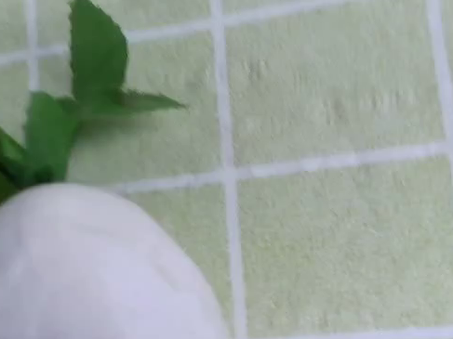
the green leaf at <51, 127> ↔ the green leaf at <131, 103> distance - 2.0 centimeters
